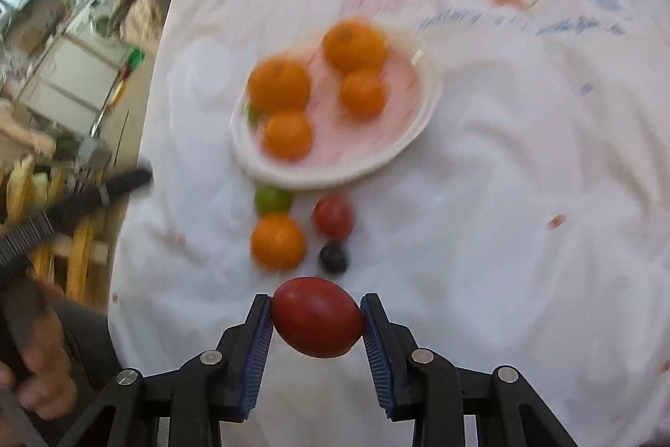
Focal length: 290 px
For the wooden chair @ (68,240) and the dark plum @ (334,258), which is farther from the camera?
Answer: The wooden chair, by depth.
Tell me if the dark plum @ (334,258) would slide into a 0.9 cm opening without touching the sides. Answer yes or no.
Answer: no
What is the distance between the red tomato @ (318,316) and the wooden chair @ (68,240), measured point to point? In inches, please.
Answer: 67.2 in or so.
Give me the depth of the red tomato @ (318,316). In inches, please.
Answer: 4.1 in from the camera.
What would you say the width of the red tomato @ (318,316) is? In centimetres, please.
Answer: About 3.8 cm, judging by the image.
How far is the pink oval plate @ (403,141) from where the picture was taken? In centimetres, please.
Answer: Somewhere near 19.6 cm.
